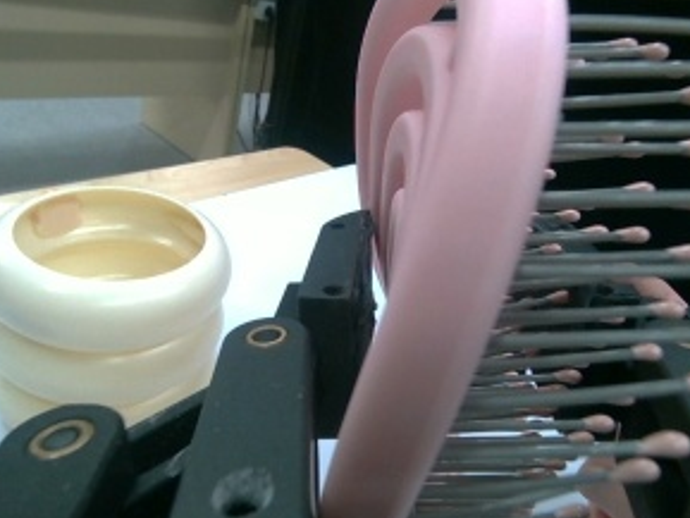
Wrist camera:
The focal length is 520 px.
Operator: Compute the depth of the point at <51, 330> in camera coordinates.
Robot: 21.2 cm
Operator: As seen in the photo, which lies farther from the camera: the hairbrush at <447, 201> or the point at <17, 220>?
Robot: the point at <17, 220>
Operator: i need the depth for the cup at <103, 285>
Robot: 21.3 cm
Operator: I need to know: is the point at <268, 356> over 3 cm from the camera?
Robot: yes
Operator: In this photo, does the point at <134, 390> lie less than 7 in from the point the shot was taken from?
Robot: no
